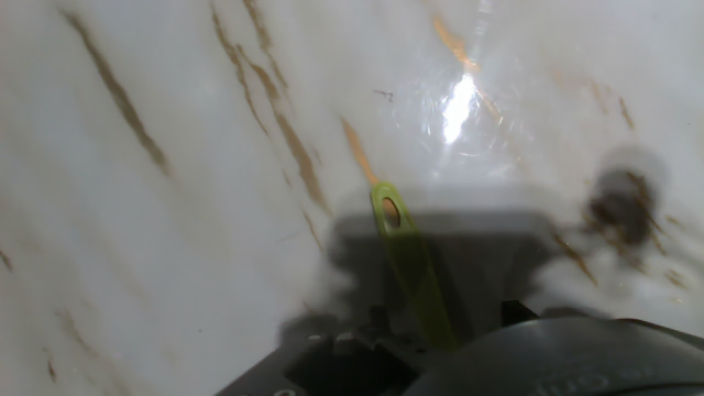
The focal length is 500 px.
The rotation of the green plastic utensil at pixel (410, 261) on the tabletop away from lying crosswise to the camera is 70 deg.
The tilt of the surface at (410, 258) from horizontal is 0 deg.
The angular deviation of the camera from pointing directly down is 7 deg.
